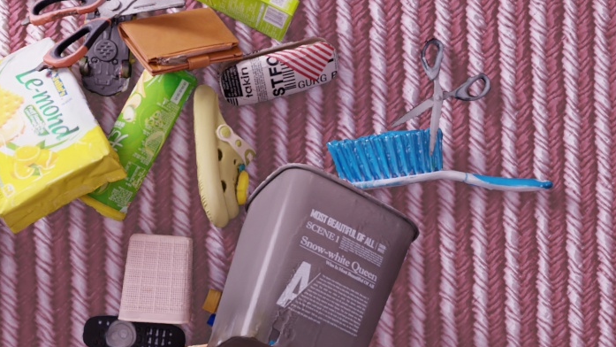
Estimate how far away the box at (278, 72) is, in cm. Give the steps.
Edges: (220, 86), (337, 55)
Real size across the line of sight ≈ 16.5 cm
Size in the image = √((337 − 220)² + (86 − 55)²) = 121 px
Focal length ≈ 810 px
Distance from the camera = focal length × real size ÷ size in the image = 810 × 16.5 ÷ 121 = 110.5 cm
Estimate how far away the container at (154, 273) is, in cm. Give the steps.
Edges: (154, 234), (154, 323)
Real size across the line of sight ≈ 11.6 cm
Size in the image = 323 − 234 = 89 px
Distance from the camera = focal length × real size ÷ size in the image = 810 × 11.6 ÷ 89 = 105.6 cm
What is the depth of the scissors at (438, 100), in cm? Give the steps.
Edges: (487, 76), (429, 154)
Real size across the line of sight ≈ 13.2 cm
Size in the image = √((487 − 429)² + (154 − 76)²) = 97 px
Distance from the camera = focal length × real size ÷ size in the image = 810 × 13.2 ÷ 97 = 110.2 cm
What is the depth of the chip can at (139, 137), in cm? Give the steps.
Edges: (181, 70), (102, 215)
Real size across the line of sight ≈ 21.6 cm
Size in the image = √((181 − 102)² + (215 − 70)²) = 165 px
Distance from the camera = focal length × real size ÷ size in the image = 810 × 21.6 ÷ 165 = 106.0 cm
